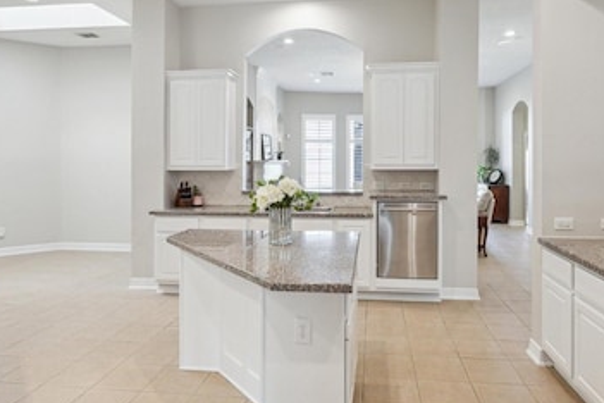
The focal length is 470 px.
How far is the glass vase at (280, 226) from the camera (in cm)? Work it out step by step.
Edge pixels: (280, 207), (281, 245)
Physical size ≈ 24.0 cm
Size in the image = sqrt((281 - 280)^2 + (245 - 207)^2) = 38 px
Distance from the camera = focal length * physical size / size in the image = 470 * 24.0 / 38 = 296.8 cm
